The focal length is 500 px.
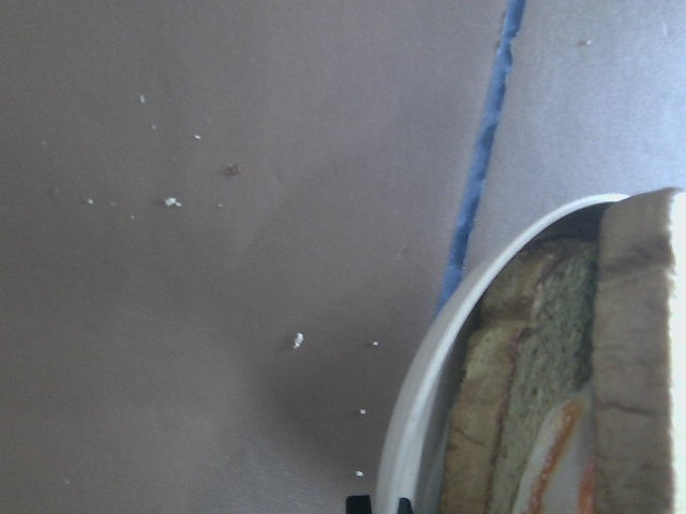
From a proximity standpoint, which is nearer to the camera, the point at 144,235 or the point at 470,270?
the point at 144,235

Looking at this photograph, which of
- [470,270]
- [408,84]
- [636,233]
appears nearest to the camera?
[636,233]

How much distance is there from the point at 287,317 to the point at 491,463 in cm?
9.2

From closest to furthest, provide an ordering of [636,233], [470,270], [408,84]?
[636,233]
[408,84]
[470,270]

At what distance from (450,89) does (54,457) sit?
0.678 feet

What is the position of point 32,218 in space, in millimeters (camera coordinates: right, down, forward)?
(-99, -13, 159)

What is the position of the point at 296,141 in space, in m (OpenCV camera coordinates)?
(-0.018, -0.045, 0.190)

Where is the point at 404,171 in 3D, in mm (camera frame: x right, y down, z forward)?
(26, -37, 210)

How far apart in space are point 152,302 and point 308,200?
68mm

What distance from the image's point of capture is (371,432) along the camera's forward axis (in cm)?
21.8

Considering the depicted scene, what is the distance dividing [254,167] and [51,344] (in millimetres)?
91

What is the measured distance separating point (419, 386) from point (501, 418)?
0.02 metres

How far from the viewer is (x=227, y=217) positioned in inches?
7.20

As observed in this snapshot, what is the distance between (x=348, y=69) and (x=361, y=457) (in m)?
0.16

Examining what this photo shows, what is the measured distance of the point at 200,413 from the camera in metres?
0.19

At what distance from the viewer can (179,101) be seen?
6.77 inches

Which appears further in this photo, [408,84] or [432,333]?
[408,84]

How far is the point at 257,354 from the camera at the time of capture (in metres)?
0.19

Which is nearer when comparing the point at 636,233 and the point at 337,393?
the point at 636,233

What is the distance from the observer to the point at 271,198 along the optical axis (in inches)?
7.43

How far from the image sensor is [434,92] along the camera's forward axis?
0.21 m

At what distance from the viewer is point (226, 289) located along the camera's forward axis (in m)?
0.19

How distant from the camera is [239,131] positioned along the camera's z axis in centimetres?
18.1
